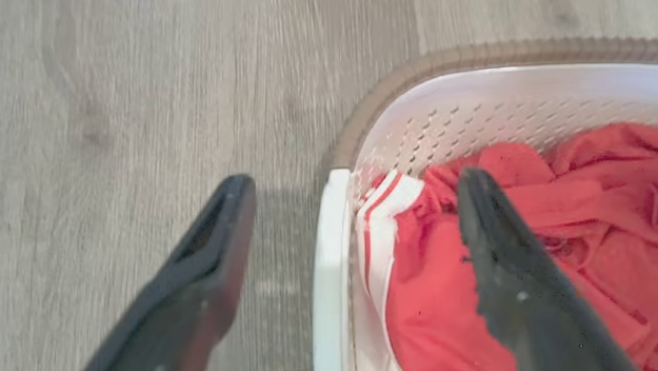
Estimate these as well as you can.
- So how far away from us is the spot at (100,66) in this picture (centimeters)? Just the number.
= 38.0
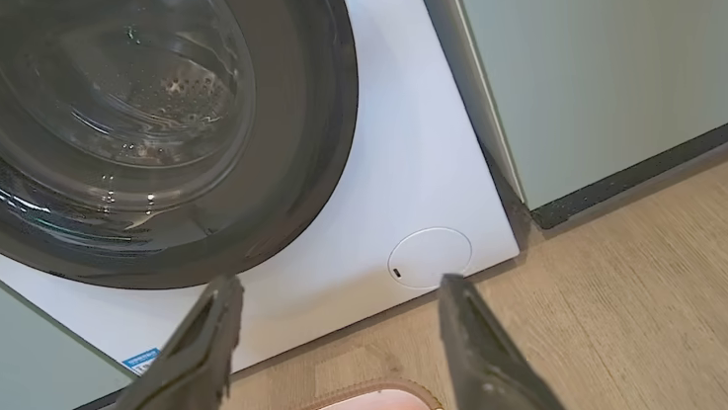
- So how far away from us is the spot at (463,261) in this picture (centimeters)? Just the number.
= 67.1
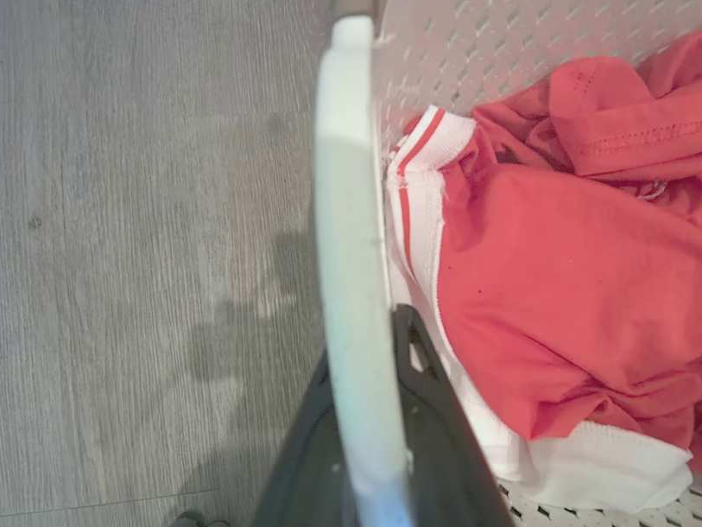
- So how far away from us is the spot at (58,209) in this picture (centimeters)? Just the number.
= 36.0
